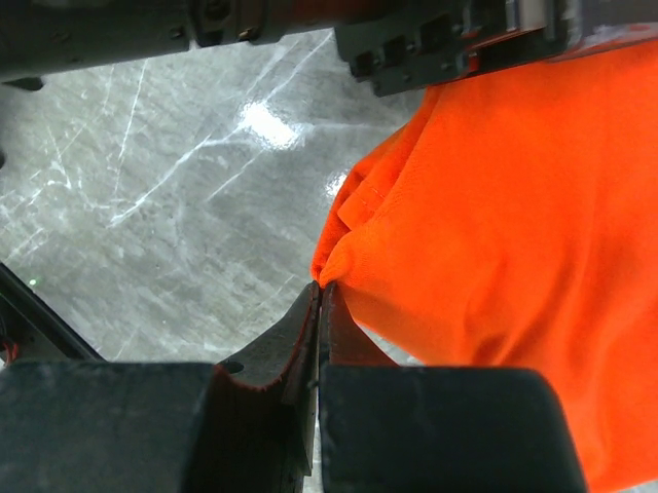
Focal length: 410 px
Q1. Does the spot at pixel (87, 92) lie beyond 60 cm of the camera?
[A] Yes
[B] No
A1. B

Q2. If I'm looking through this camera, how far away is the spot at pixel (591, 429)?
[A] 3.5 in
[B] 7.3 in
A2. B

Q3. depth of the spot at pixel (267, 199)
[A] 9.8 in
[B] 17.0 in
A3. A

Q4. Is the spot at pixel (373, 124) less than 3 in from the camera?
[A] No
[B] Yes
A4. A

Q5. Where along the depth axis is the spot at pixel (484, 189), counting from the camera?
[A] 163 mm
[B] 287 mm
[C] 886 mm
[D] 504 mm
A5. A

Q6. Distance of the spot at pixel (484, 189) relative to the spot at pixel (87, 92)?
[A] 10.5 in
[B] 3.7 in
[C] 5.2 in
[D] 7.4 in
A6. A

